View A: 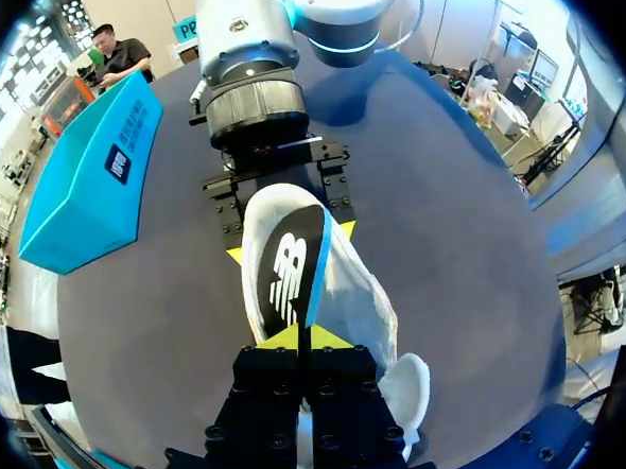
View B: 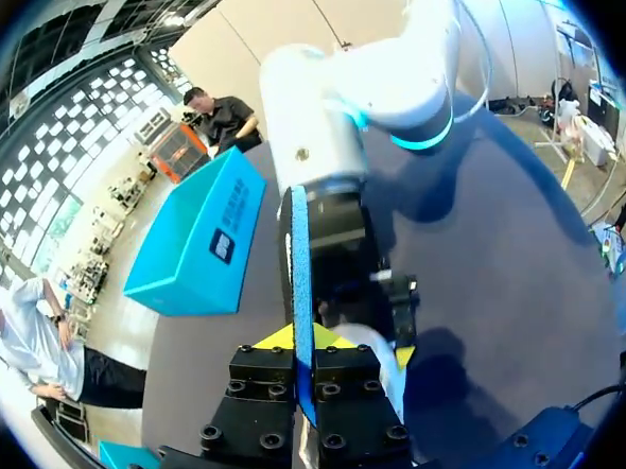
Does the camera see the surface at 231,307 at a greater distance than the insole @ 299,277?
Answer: yes
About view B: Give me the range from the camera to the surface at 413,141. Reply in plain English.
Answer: Relative to the camera, the surface at 413,141 sits at a depth of 8.8 in.
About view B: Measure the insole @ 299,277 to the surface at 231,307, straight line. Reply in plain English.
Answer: From the insole @ 299,277 to the surface at 231,307 it is 13.1 in.
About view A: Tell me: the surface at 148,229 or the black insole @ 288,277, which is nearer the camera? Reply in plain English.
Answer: From the camera's viewpoint, the closer of the surface at 148,229 and the black insole @ 288,277 is the black insole @ 288,277.
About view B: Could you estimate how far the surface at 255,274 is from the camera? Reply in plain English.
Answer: From the lens, the surface at 255,274 is about 16.5 in away.
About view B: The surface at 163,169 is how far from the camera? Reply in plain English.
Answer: The surface at 163,169 has a depth from the camera of 108.4 in.
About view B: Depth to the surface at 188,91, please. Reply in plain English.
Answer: The depth at the surface at 188,91 is 50.8 in.
